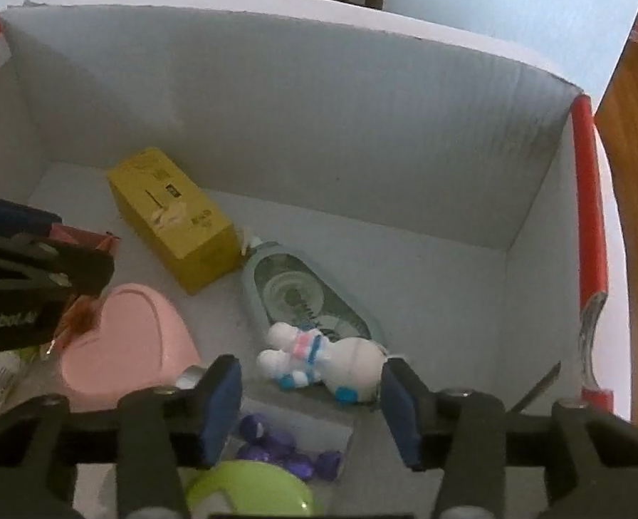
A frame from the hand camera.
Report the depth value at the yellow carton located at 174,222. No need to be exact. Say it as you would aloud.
Twenty-three centimetres.

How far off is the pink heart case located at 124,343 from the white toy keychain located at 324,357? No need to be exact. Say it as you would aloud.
Nine centimetres.

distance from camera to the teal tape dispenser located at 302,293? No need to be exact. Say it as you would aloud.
Twenty-four centimetres.

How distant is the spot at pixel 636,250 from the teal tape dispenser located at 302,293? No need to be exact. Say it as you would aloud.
One hundred thirty-two centimetres.

